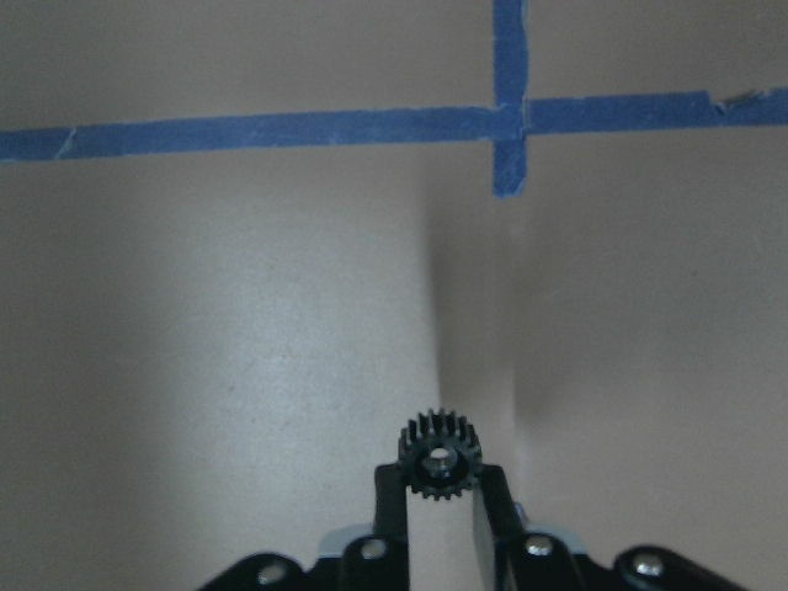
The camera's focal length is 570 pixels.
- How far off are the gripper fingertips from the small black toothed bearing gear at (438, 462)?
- 1.2 centimetres
